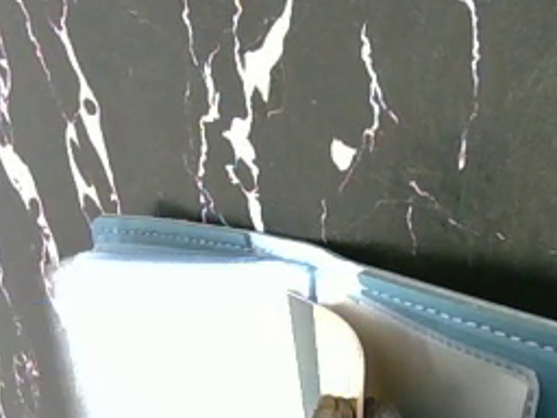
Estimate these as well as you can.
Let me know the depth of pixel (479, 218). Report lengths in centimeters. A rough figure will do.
13 cm.
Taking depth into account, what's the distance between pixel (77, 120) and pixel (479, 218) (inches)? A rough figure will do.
5 in.
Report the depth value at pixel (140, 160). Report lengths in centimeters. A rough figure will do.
21 cm.
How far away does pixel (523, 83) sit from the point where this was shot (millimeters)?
120 mm.
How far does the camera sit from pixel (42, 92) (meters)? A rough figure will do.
0.25 m.
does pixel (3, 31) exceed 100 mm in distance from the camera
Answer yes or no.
Yes.
